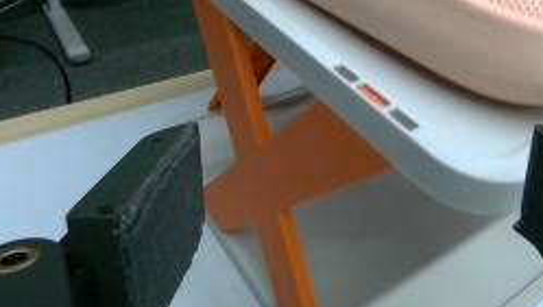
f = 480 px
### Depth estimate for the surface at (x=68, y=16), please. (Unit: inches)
approximately 74.5 in

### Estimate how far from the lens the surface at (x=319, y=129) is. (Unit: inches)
approximately 6.8 in

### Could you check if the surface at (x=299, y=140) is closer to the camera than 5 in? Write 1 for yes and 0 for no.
0

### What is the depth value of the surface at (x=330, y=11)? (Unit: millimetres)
approximately 177 mm

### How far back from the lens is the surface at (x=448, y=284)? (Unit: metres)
approximately 0.287 m

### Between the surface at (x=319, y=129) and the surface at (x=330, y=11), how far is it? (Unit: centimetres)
approximately 4.6 cm

